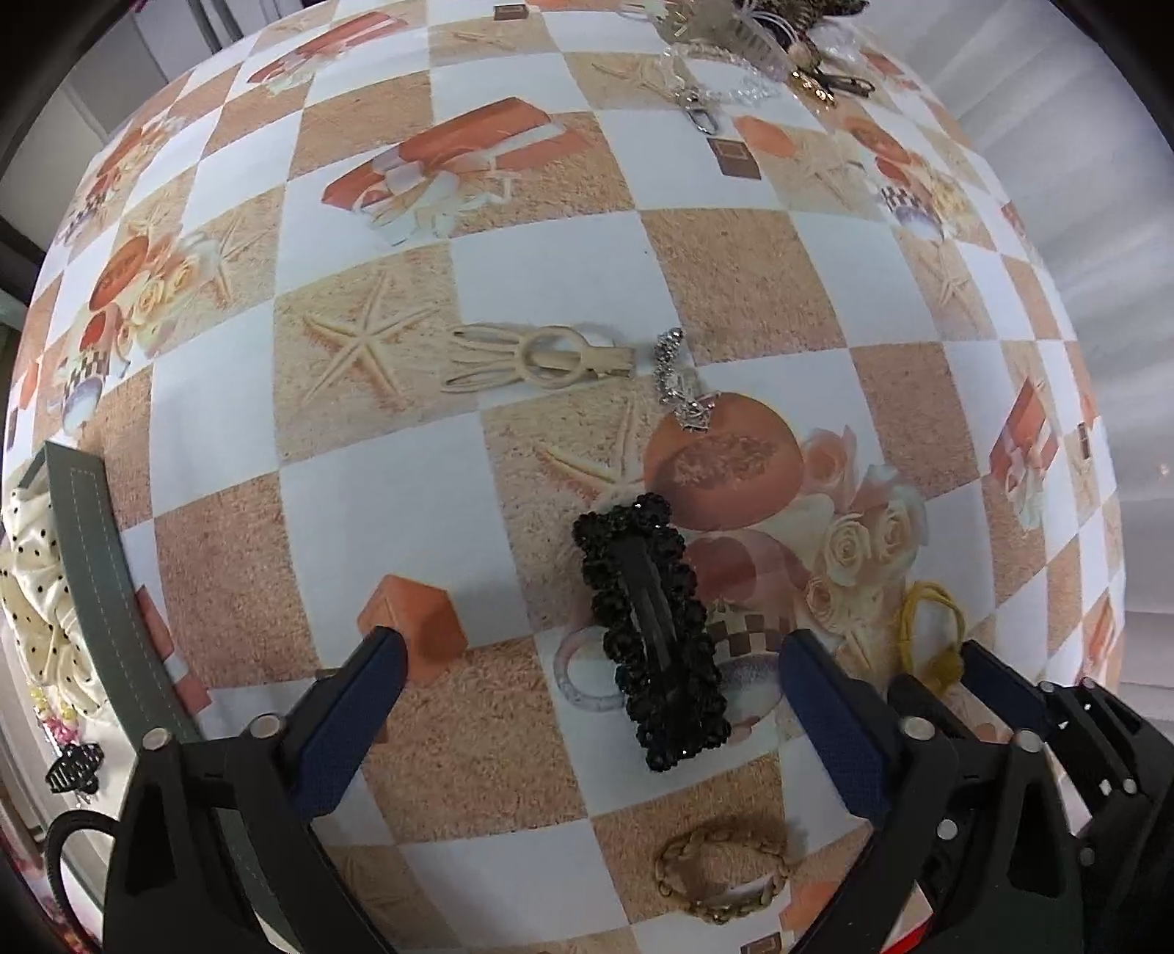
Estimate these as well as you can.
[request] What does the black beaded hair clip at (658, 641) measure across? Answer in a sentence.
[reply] To fit around the black beaded hair clip at (658, 641), the fingers should spread 2.9 cm.
